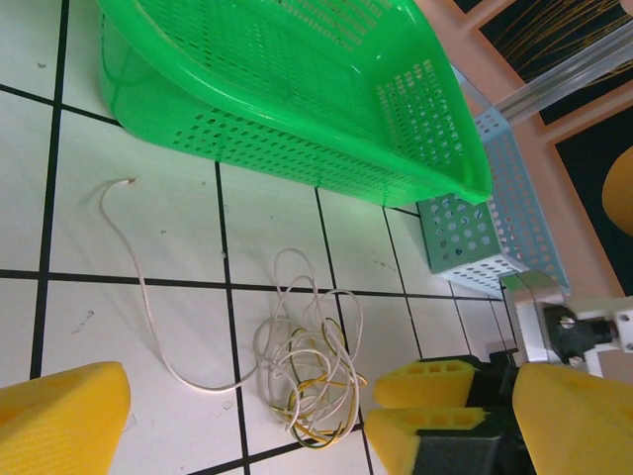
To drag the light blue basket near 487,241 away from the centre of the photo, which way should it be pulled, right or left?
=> right
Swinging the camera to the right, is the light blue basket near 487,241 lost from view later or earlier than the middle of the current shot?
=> later
